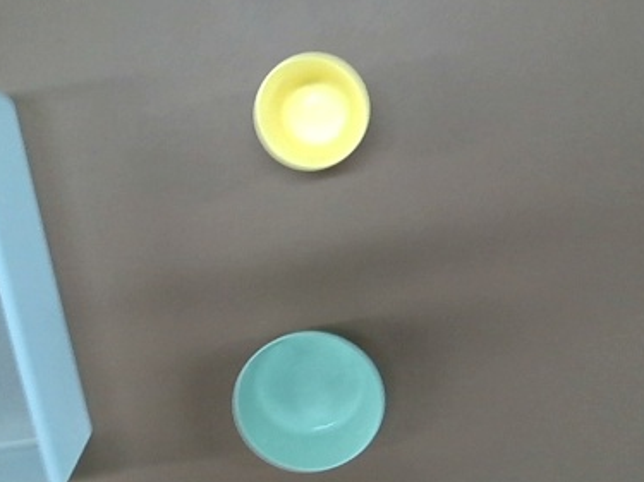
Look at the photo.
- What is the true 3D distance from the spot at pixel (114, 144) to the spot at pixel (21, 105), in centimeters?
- Approx. 7.9 centimeters.
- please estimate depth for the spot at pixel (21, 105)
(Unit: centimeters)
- Approx. 52.8 centimeters.
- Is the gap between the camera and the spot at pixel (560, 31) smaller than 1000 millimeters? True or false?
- True.
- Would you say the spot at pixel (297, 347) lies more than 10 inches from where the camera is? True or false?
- True.
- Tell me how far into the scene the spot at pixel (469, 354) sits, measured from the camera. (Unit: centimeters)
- Approx. 57.4 centimeters.
